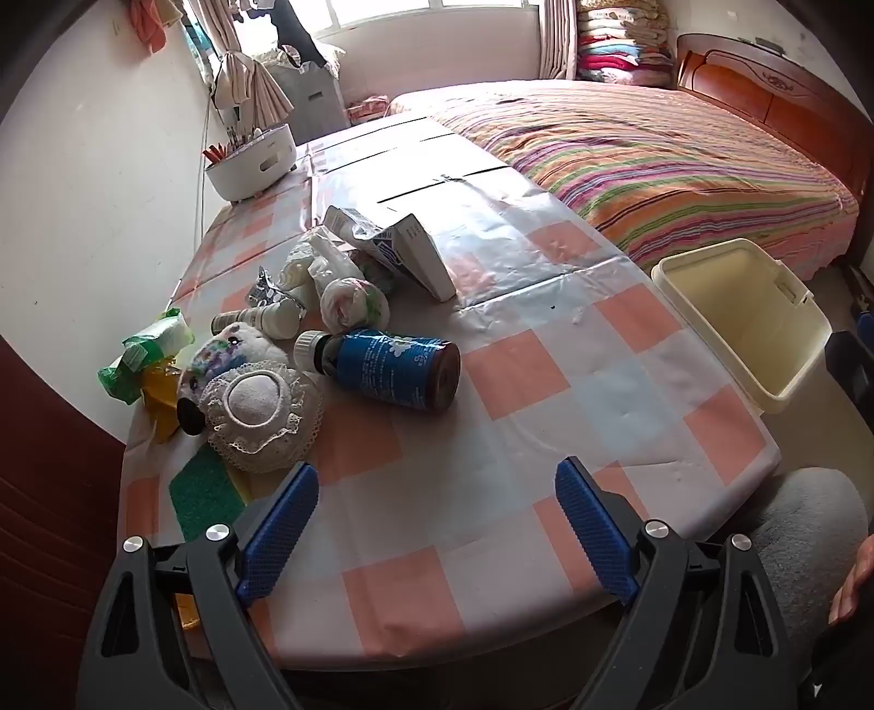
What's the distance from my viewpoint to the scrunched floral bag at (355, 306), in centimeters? 21.0
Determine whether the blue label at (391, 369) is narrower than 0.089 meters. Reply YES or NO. YES.
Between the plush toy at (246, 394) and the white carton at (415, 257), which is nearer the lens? plush toy
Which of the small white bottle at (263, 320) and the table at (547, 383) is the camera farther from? small white bottle
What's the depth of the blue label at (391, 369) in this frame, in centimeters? 18.7
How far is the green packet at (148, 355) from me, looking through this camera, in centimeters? 21.0
